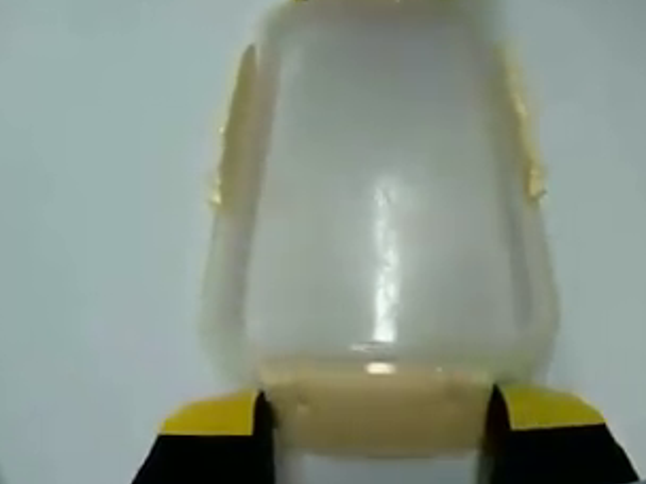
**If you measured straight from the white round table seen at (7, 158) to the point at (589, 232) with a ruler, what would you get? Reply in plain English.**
The actual distance between the white round table seen at (7, 158) and the point at (589, 232) is close to 11.1 inches.

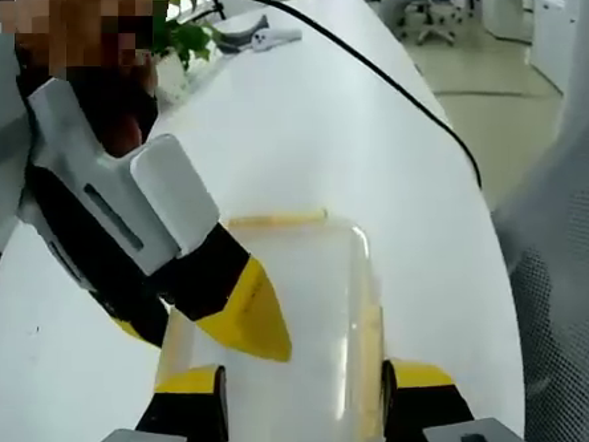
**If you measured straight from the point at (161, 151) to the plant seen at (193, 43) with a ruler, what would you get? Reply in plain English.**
The actual distance between the point at (161, 151) and the plant seen at (193, 43) is close to 24.1 inches.

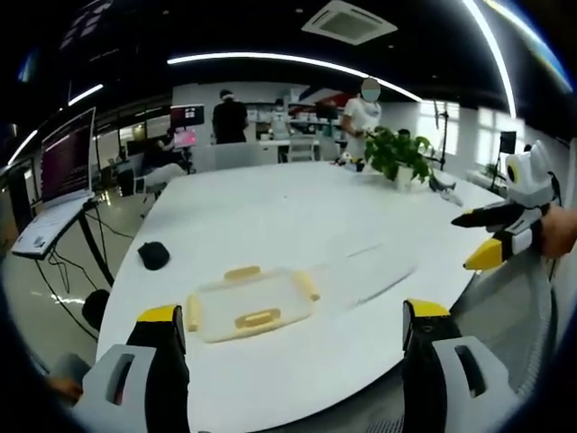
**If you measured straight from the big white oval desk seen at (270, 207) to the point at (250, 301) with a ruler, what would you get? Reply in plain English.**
The actual distance between the big white oval desk seen at (270, 207) and the point at (250, 301) is close to 13.9 inches.

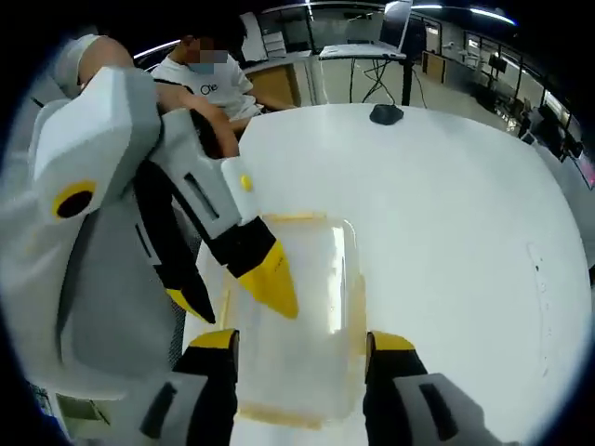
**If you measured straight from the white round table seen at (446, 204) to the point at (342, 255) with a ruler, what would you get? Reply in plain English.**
The actual distance between the white round table seen at (446, 204) and the point at (342, 255) is close to 7.5 inches.

